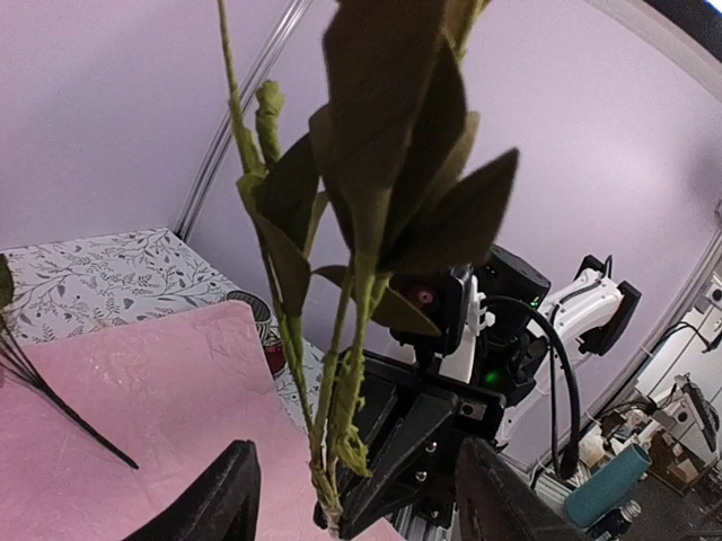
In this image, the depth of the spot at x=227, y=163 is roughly 85.0 centimeters.
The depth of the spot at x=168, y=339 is 50.4 centimeters.
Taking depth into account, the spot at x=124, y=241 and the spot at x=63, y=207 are 17.1 centimeters apart.
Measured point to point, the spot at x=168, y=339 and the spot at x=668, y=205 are 92.3 centimeters apart.
